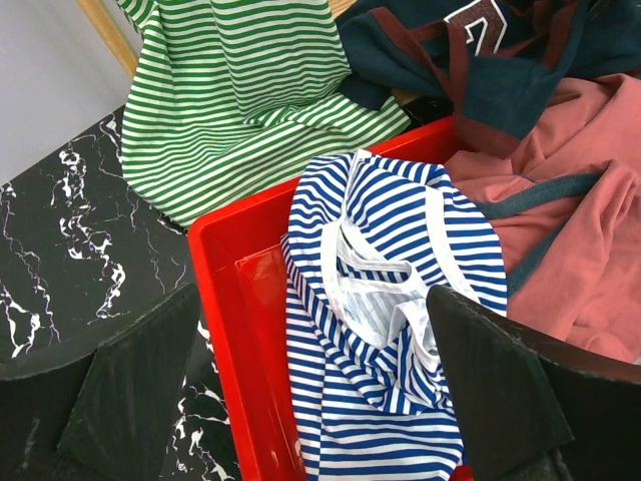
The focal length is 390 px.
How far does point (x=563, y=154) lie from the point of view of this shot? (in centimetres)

About 31.0 centimetres.

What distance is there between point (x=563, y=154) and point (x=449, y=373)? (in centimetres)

About 26.5 centimetres.

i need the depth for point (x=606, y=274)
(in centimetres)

About 29.6 centimetres.

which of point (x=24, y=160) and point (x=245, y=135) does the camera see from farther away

Point (x=24, y=160).

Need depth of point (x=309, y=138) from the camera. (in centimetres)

About 45.0 centimetres.

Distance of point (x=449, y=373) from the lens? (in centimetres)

About 12.6 centimetres.

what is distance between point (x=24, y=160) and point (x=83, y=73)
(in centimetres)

About 15.4 centimetres.

